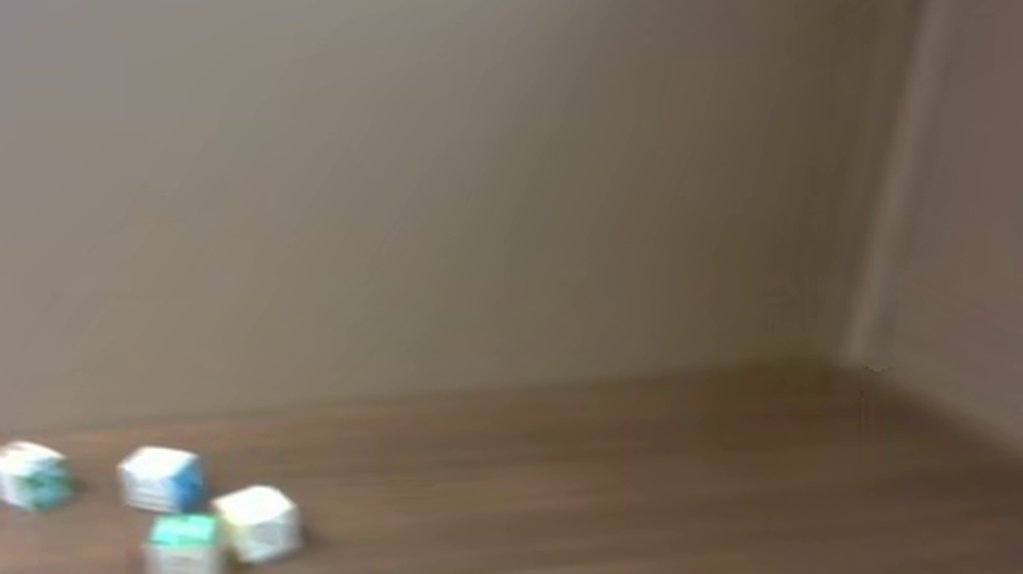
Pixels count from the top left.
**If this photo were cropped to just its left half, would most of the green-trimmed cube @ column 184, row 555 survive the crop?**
yes

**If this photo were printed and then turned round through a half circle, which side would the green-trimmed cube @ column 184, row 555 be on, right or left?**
right

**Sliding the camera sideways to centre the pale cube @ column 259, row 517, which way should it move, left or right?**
left

